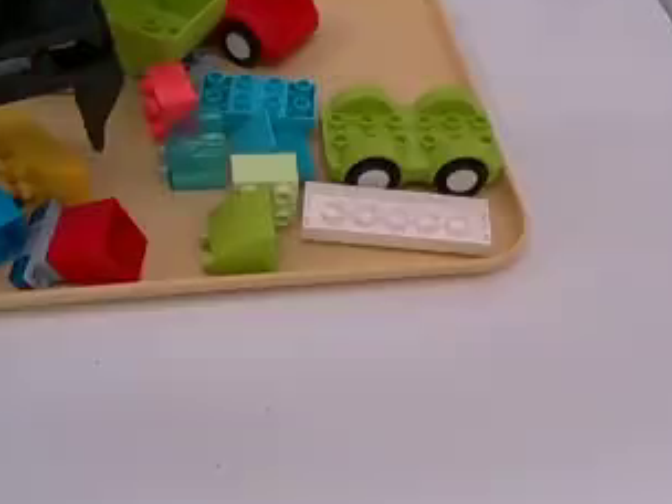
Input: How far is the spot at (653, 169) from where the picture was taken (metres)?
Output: 0.508 m
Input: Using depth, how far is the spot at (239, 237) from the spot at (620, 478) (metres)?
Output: 0.202 m
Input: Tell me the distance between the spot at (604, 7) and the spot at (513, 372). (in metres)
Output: 0.335 m
